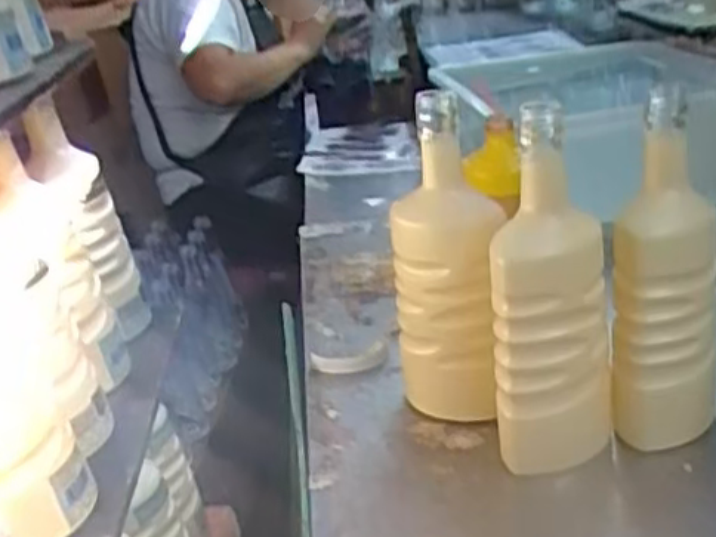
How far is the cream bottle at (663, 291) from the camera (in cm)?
64.2
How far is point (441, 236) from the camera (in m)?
0.656
